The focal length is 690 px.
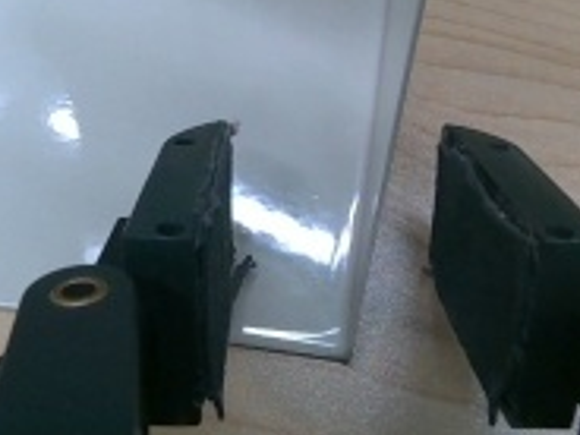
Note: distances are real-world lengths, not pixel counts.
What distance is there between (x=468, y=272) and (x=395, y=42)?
0.062m

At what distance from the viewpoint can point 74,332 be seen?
0.200 ft

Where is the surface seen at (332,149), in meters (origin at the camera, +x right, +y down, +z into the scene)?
(0.007, -0.012, 0.120)

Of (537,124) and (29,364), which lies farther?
(537,124)

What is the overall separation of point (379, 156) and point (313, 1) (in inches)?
1.48

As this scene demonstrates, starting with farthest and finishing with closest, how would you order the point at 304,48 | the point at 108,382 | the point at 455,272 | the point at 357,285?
the point at 304,48 > the point at 357,285 > the point at 455,272 > the point at 108,382

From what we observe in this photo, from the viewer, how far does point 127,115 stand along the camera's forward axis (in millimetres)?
123

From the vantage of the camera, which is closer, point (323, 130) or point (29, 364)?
point (29, 364)

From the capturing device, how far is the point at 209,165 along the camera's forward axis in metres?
0.082

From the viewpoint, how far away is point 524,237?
0.069m

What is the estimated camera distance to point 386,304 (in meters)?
0.109

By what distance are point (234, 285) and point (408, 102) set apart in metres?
0.047

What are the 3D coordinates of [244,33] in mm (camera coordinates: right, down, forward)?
(-9, -36, 131)

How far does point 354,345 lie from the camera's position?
10.6 cm

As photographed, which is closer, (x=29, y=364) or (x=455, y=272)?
(x=29, y=364)

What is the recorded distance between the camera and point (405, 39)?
131 mm

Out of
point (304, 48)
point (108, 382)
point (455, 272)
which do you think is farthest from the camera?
point (304, 48)

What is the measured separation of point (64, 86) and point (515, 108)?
8.3cm

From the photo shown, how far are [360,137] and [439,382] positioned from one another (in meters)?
0.044

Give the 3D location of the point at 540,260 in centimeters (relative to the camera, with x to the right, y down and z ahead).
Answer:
(2.4, 0.4, 6.7)

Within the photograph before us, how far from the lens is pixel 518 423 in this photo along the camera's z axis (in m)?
0.075

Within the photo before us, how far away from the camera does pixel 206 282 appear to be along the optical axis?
0.072 metres
